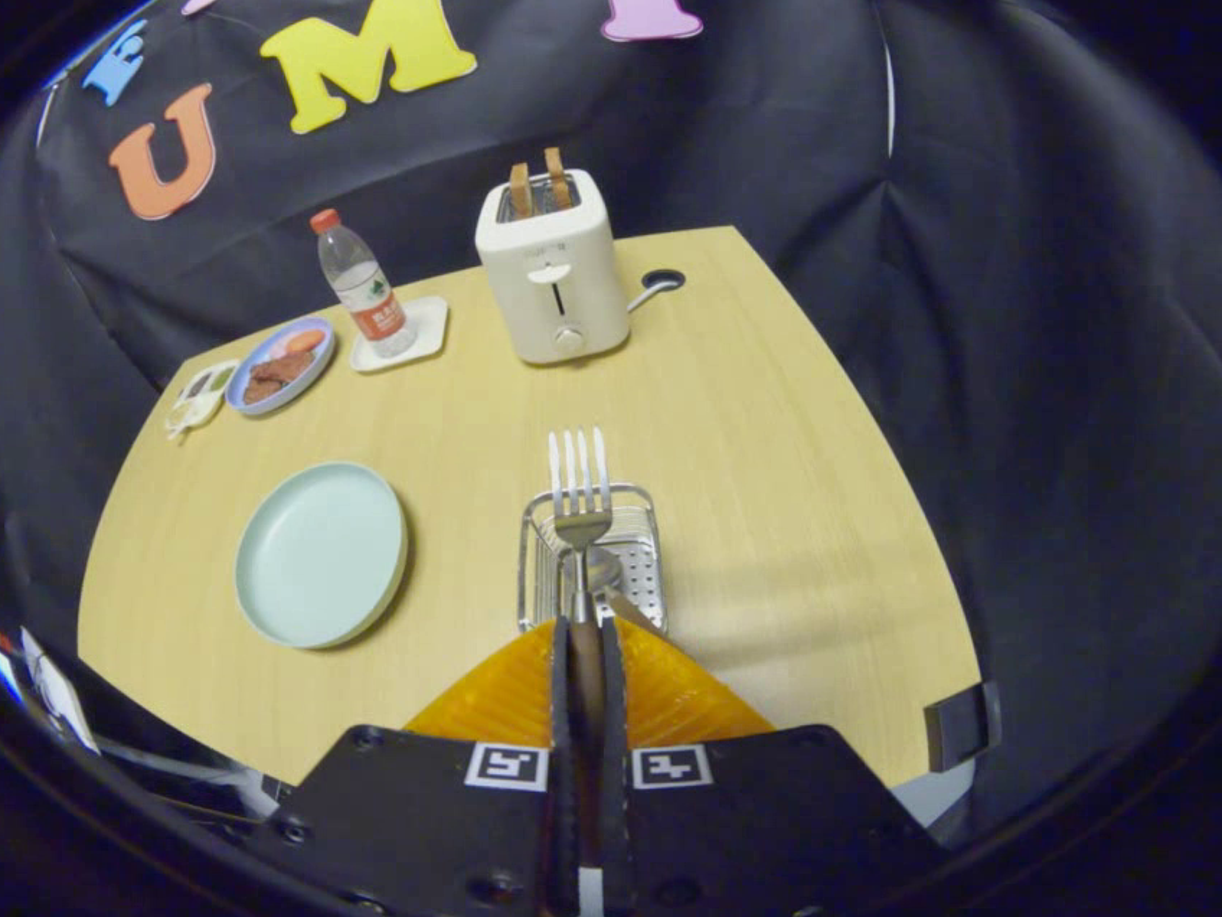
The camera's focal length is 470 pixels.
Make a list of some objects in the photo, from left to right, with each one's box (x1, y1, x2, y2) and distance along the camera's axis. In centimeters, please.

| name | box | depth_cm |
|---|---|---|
| plate of food | [225, 316, 336, 417] | 56.6 |
| light green plate | [235, 463, 408, 649] | 35.7 |
| plastic bottle | [311, 208, 416, 358] | 44.7 |
| white square coaster | [350, 296, 450, 373] | 60.6 |
| white toaster | [476, 169, 630, 365] | 37.9 |

